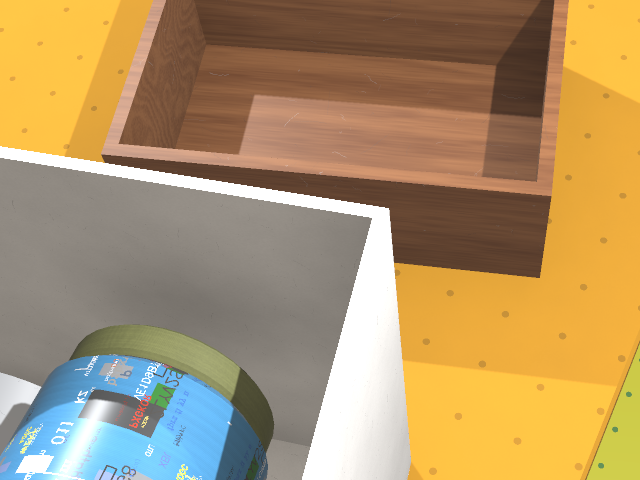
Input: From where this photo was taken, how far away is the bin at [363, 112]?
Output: Somewhere near 62.2 cm.
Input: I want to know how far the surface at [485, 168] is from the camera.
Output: It's roughly 59.4 cm from the lens.
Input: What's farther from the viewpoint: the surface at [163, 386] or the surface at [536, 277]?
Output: The surface at [536, 277], it's more distant.
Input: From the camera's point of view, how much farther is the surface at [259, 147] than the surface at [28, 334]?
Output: Roughly 12.9 cm.
